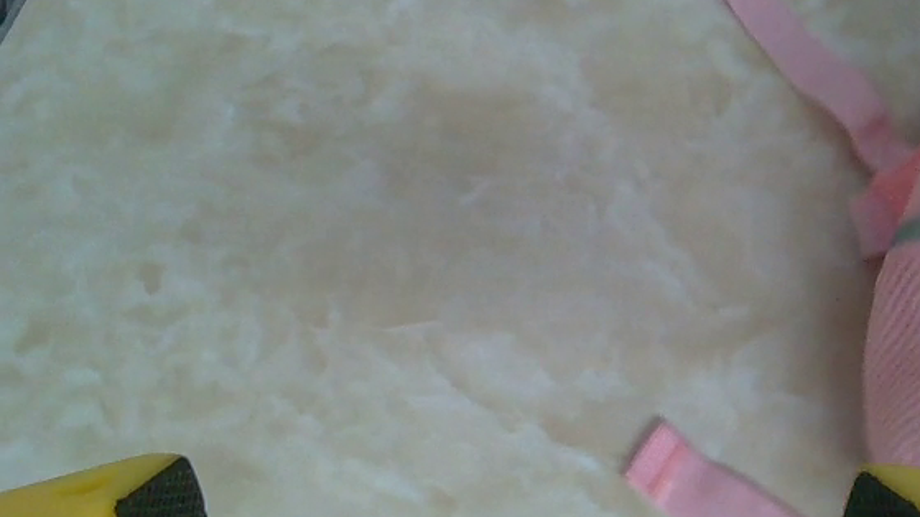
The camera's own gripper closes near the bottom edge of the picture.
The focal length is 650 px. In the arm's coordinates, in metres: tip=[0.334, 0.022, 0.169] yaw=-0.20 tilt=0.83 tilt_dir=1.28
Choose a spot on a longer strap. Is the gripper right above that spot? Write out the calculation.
Longer strap: pixel (775, 30)
Where the gripper would land: (479, 502)
Gap right in the picture ≈ 0.136 m
Gap up in the picture ≈ 0.213 m
Picture right, in the arm's axes = (cos(yaw), sin(yaw)) = (cos(-0.20), sin(-0.20)) = (0.980, -0.199)
Picture up, in the arm's axes = (-sin(yaw), cos(yaw)) = (0.199, 0.980)
Move = gap right × picture right + gap up × picture up = 0.136 × (0.980, -0.199) + 0.213 × (0.199, 0.980) = (0.176, 0.182) m
Target = tip + move = (0.334, 0.022) + (0.176, 0.182) = (0.510, 0.204) m
Length of the move = √(0.176² + 0.182²) = 0.253 m
Lined up (within 0.02 m)? 0.253 ≥ 0.02, so no
